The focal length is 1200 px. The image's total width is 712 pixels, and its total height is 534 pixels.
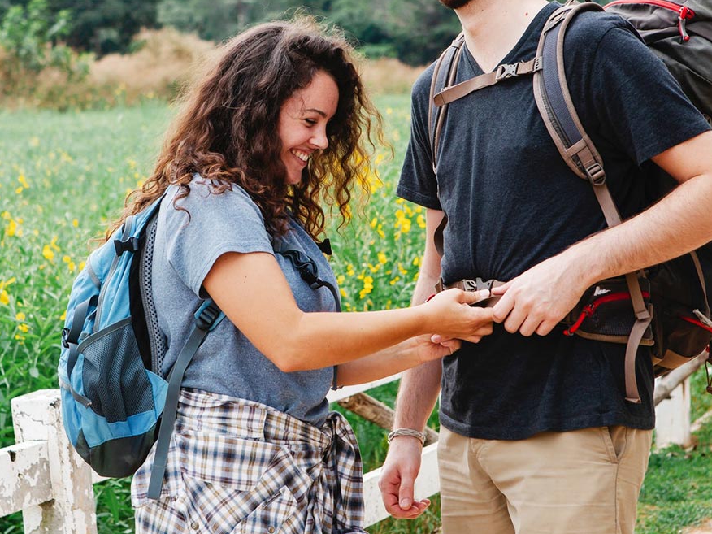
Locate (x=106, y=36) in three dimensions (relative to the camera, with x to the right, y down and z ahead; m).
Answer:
(-10.17, -9.41, 48.27)

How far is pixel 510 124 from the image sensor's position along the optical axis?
2.28 meters

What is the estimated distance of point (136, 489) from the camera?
2191 mm

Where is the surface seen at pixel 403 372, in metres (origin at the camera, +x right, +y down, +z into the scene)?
(0.11, 0.24, 2.74)

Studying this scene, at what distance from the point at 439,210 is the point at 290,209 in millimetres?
418

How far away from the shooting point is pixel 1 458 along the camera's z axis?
9.34 feet

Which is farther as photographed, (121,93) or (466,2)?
(121,93)

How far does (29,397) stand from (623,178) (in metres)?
1.56

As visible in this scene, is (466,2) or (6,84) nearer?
(466,2)

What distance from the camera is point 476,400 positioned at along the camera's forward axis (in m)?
2.40

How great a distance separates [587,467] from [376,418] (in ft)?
5.20

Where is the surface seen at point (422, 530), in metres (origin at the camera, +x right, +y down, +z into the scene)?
(0.26, 1.05, 4.86)

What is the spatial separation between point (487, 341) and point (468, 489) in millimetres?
324

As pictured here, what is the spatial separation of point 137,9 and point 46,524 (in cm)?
4796

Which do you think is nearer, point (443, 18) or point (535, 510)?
point (535, 510)

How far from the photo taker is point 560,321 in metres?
2.24

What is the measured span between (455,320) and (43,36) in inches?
1348

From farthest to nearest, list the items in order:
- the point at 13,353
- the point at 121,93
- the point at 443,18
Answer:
1. the point at 443,18
2. the point at 121,93
3. the point at 13,353

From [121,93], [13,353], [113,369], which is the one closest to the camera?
[113,369]

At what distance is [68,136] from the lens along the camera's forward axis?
60.1 ft

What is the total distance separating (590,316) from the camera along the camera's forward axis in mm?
2263

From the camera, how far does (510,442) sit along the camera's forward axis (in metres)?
2.35

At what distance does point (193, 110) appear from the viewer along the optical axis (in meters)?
2.24
